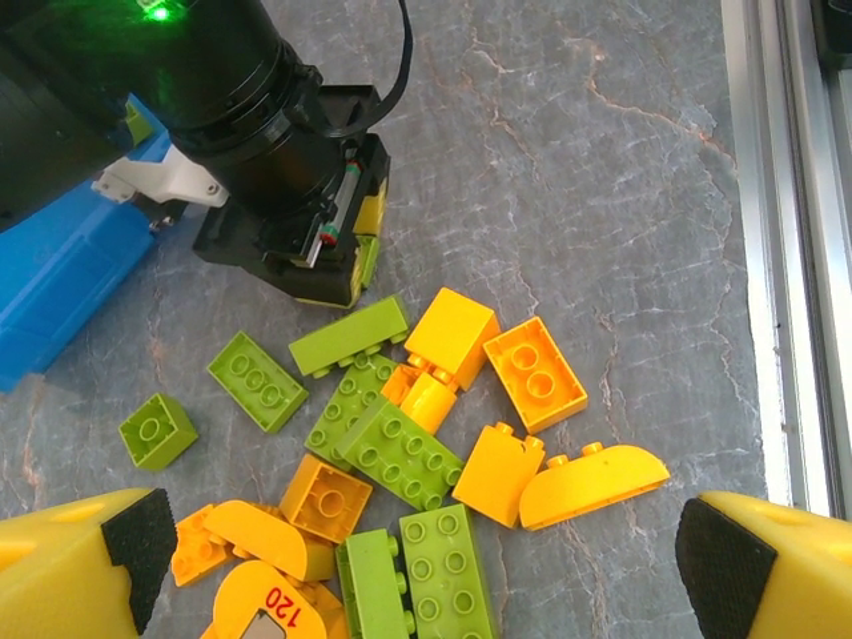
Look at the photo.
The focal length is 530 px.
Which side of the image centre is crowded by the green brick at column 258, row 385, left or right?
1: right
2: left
2
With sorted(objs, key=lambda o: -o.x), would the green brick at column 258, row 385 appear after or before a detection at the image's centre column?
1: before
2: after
2
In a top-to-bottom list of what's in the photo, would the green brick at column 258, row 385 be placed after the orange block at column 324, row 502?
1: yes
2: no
2
